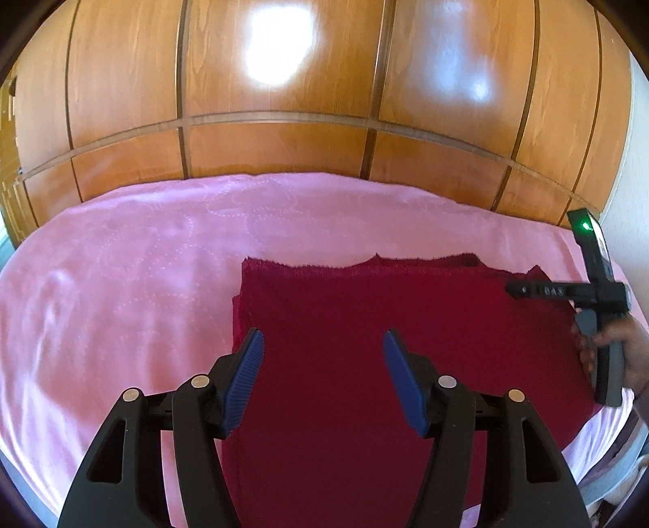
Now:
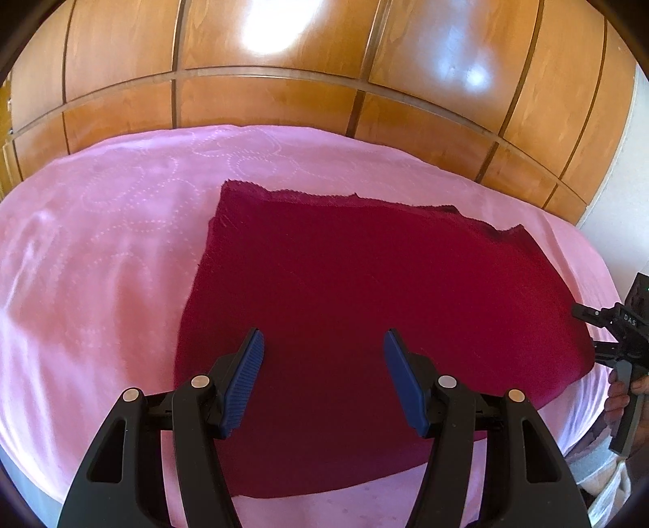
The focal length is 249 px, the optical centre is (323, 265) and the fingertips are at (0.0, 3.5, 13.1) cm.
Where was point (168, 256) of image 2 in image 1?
[196, 338]
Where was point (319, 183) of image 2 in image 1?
[340, 245]
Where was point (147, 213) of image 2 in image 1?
[168, 284]
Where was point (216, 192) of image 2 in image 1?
[236, 265]
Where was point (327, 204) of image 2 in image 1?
[350, 276]
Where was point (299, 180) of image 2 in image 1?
[320, 244]
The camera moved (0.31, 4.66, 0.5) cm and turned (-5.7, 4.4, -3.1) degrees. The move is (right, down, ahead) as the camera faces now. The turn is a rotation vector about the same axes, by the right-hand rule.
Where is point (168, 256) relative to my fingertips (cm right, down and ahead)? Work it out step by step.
In image 1: (196, 338)
Lens distortion: too large to triangulate
Depth by eye ~ 18.5 cm
Right of the camera ~ -13.4 cm
Down from the camera ~ -0.8 cm
From the fingertips = (right, down, depth) - fingertips = (-13.4, -0.8, 18.5) - (0.0, 3.5, 13.1) = (-13.4, -4.3, 5.4) cm
Is that point where the fingertips would close? no
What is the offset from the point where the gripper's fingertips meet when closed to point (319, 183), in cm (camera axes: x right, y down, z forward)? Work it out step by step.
In image 1: (340, 245)
Lens distortion: small
Without the rotation = (340, 245) rotated by (5.7, -4.4, 3.1) degrees = (323, 220)
Parallax in y = 220 - 183 = 37 px
Pixels from centre = 220 - 265 = -45 px
Depth = (focal length * move down - pixels from centre * move ahead) / parallax = (249 * 4.66 - (-45) * 0.5) / 37 = (1160.34 - (-22.5)) / 37 = 1182.84 / 37 = 32.0 cm
Right of the camera ~ -0.6 cm
Down from the camera ~ -10.9 cm
From the fingertips = (right, down, depth) - fingertips = (-0.6, -10.9, 32.0) - (0.0, 3.5, 13.1) = (-0.6, -14.4, 18.9) cm
Is that point where the fingertips would close? no
